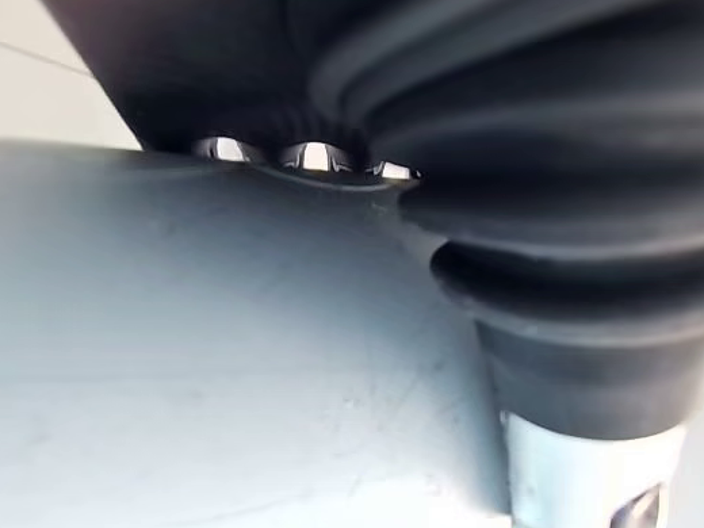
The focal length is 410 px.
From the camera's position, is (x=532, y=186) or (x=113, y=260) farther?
(x=113, y=260)

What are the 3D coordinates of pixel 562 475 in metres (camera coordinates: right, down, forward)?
(0.036, 0.036, 0.066)

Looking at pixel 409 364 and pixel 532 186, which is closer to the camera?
pixel 532 186

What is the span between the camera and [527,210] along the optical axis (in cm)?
5.1

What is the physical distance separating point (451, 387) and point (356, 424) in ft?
0.07

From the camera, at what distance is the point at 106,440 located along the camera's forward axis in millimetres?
65

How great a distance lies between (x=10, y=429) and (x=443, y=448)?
0.07 metres

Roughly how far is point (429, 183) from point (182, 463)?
0.06 meters

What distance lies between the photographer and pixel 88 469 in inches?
2.50

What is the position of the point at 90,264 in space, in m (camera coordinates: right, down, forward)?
(-0.044, 0.000, 0.072)

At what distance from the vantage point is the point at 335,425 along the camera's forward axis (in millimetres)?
73

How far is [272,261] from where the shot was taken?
0.08 meters

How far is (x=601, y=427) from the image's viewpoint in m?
0.06

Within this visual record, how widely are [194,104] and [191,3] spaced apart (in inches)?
0.92

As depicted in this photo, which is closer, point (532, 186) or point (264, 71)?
point (532, 186)

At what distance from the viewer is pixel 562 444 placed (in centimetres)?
6.5

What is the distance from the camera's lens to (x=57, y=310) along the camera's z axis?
2.73 inches

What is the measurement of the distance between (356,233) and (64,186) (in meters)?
0.05

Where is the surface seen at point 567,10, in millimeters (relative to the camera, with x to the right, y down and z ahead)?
(22, -26, 42)

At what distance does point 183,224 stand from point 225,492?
47mm

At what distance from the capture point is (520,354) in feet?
0.21
